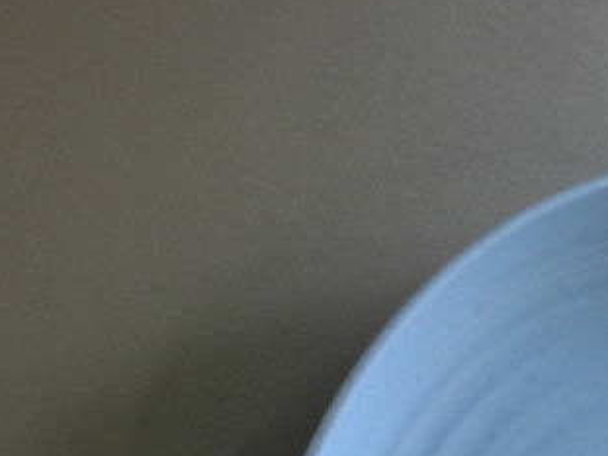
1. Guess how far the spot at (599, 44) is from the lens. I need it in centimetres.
23.2 centimetres.
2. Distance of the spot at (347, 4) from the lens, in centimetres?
21.4 centimetres.
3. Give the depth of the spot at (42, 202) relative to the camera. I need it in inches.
7.2 inches.
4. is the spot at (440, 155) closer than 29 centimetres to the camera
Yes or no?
Yes.
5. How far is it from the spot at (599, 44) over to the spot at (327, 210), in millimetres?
87 millimetres.
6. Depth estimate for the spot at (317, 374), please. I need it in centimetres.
19.0 centimetres.
